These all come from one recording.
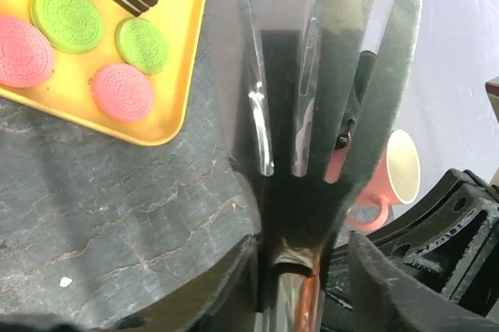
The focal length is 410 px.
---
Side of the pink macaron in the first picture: left.
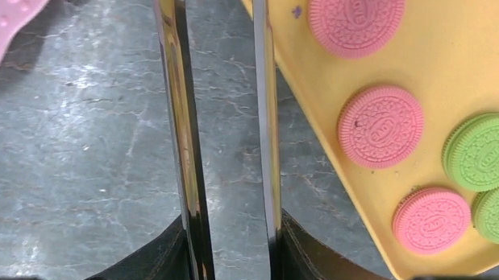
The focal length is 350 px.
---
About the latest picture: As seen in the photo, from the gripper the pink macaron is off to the right.
